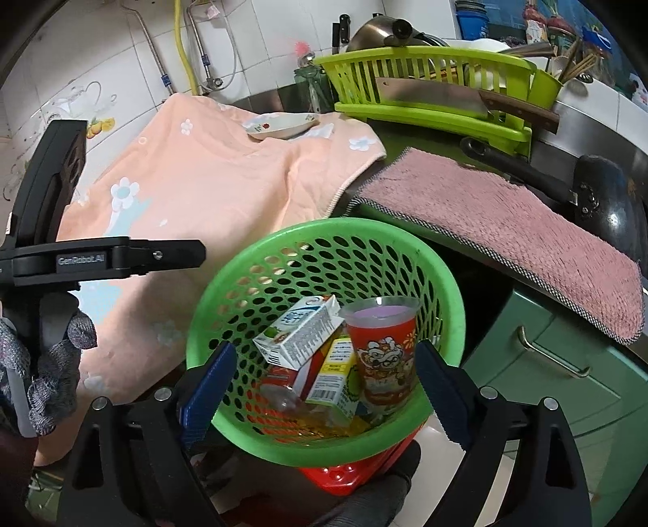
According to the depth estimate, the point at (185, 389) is 0.073 m from the camera.
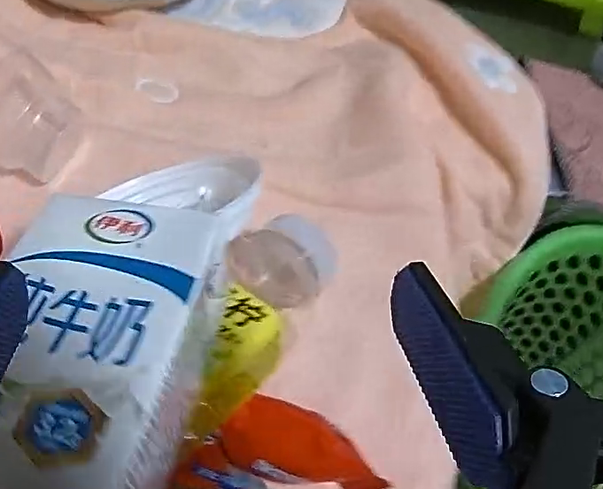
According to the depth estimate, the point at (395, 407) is 0.242 m from the camera.
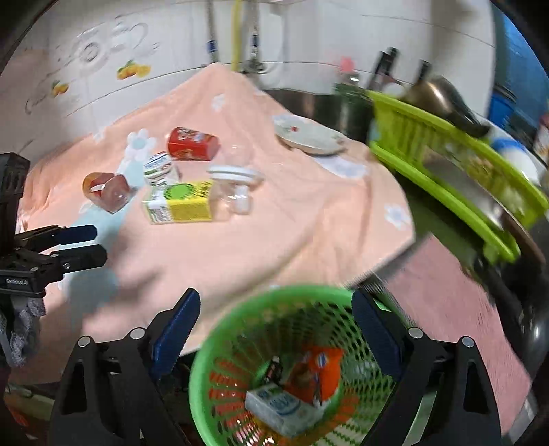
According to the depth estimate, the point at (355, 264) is 0.254 m from the camera.
